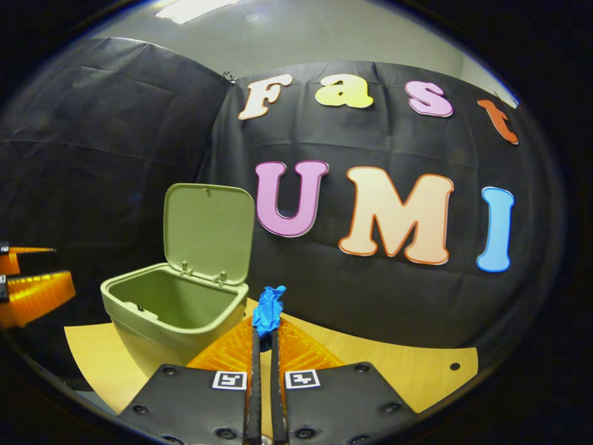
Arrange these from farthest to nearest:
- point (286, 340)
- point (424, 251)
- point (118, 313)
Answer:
1. point (424, 251)
2. point (118, 313)
3. point (286, 340)

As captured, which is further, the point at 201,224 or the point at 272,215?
the point at 272,215

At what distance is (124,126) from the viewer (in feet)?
1.635

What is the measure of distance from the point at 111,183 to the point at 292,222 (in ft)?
2.578

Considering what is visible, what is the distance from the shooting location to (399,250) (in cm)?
57.0

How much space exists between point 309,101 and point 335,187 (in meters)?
0.502

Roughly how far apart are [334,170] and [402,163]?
25.0cm

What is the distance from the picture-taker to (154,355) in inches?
6.96

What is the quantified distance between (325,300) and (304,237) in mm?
275

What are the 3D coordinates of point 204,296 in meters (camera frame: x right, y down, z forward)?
(-0.187, 0.176, 0.351)

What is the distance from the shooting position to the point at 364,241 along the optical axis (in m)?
0.617

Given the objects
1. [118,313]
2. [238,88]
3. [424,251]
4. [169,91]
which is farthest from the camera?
[238,88]

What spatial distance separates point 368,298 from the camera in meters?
0.599

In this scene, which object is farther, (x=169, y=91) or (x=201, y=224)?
(x=169, y=91)

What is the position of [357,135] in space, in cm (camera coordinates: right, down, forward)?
(24.1, -36.7, 64.9)

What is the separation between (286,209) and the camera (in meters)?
0.742

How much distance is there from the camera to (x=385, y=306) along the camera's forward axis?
570 millimetres

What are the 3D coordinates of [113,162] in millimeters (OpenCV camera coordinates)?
(-734, -295, 512)

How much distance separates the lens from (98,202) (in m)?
0.499

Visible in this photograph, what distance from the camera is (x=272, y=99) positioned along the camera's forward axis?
83.0 centimetres

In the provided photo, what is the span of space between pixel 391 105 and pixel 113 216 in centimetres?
127.8

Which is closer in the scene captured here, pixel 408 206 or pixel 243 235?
pixel 243 235

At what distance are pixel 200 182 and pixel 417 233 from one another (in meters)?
1.034
